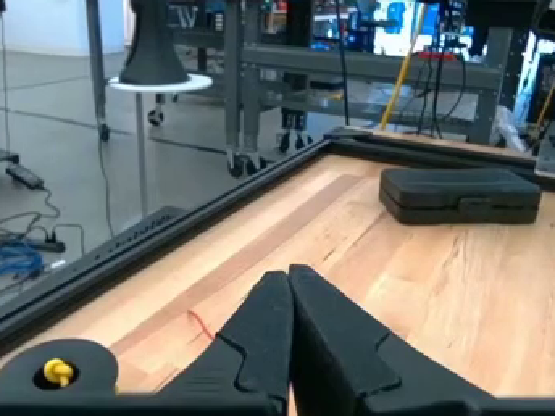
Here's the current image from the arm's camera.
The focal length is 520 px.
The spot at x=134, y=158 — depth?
312.7 centimeters
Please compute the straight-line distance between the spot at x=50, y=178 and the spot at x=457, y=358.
276.1 centimeters
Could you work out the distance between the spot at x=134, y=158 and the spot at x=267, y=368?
320.0 centimeters
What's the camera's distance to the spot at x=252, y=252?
49.7 centimeters
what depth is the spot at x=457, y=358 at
36.8 centimeters
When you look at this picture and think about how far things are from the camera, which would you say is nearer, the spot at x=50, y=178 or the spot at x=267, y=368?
the spot at x=267, y=368
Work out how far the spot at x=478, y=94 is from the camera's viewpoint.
221.8 centimeters
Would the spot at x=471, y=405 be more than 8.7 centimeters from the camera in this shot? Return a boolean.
false
